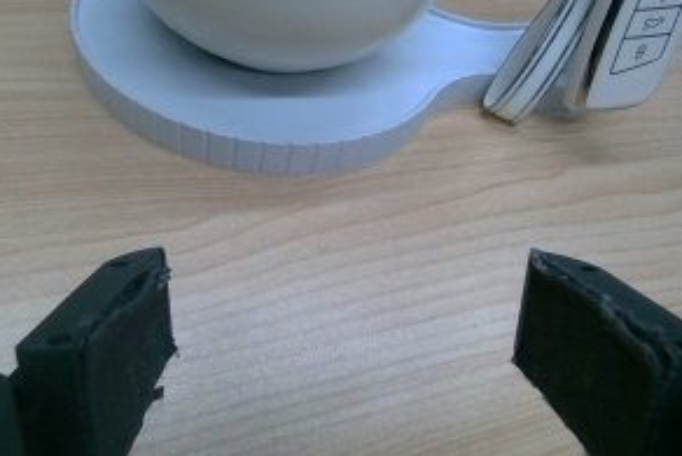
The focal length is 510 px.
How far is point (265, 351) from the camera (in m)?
0.15
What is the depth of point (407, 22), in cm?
18.5
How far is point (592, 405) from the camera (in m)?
0.08
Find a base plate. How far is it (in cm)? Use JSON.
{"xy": [316, 122], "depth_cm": 19.7}
